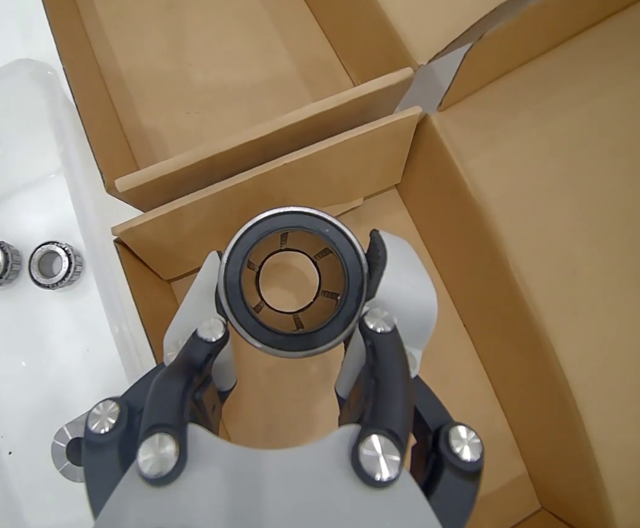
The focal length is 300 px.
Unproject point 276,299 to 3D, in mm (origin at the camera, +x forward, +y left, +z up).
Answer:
(227, 34, -28)

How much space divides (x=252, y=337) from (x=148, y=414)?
4.2 cm

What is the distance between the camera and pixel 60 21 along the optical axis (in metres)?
0.18

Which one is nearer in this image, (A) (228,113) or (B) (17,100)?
(B) (17,100)

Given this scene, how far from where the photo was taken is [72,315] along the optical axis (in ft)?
0.69

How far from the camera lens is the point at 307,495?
0.05 meters

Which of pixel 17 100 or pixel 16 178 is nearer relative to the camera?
pixel 17 100

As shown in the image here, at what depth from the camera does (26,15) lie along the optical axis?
0.742 ft

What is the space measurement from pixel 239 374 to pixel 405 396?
17.5 centimetres

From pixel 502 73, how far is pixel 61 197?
1.067 feet

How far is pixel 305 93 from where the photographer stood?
0.24 m

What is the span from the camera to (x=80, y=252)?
0.702 feet

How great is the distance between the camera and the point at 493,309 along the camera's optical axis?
200mm

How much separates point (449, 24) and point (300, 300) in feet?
0.70

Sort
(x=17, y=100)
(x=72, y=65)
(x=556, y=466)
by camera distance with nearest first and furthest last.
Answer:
1. (x=17, y=100)
2. (x=72, y=65)
3. (x=556, y=466)

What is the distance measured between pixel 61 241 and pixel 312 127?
0.720 feet

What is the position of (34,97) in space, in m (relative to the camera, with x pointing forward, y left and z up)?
(0.152, 0.178, 0.105)

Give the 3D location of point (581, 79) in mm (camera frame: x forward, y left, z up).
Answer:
(152, -136, 95)

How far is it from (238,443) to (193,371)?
177 millimetres

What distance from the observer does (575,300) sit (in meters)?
0.17

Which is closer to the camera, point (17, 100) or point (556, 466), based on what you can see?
point (17, 100)

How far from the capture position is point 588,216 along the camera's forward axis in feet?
0.52

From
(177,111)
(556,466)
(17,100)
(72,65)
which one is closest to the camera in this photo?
(17,100)
